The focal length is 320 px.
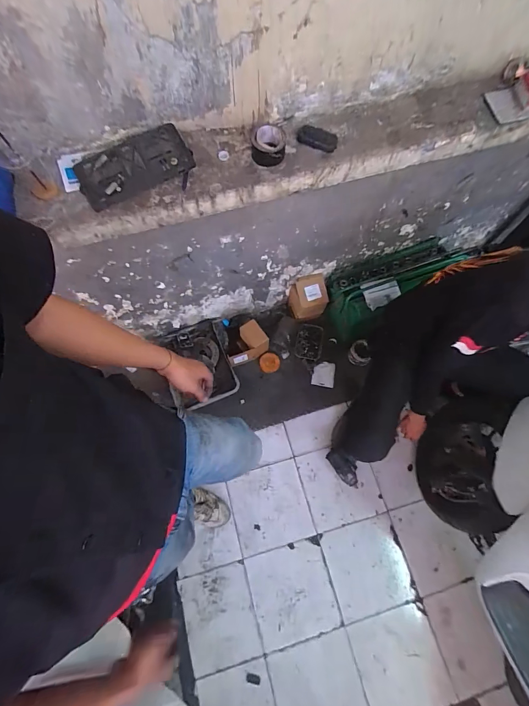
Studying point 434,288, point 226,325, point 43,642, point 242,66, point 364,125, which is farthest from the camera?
point 226,325

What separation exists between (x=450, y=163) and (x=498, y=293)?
1.508 feet

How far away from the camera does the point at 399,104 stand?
0.923m

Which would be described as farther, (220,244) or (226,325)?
(226,325)

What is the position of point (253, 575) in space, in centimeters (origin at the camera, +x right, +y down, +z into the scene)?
(-4.2, 83.3, 119.5)

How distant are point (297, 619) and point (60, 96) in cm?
171.7

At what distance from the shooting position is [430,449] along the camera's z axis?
120.9cm

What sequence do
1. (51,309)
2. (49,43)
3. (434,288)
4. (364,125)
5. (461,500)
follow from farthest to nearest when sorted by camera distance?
(434,288) → (461,500) → (364,125) → (49,43) → (51,309)

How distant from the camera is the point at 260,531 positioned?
125.1cm

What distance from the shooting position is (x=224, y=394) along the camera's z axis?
1398 millimetres

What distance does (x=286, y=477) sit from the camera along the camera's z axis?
1321 millimetres

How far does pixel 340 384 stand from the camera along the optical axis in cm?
144.1

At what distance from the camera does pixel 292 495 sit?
1294mm

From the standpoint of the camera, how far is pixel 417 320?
1.253 meters

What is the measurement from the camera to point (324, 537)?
124.6 cm

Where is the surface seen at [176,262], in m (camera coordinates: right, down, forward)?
(-0.301, -0.311, 1.095)

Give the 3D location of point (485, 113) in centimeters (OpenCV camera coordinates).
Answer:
(66.4, -71.8, 95.6)

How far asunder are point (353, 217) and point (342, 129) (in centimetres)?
30.1

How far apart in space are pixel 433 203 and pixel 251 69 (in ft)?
2.684

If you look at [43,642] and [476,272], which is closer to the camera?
[43,642]

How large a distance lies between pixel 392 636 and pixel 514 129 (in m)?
1.694

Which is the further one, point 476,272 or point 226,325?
point 226,325

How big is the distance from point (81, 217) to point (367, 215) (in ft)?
3.015
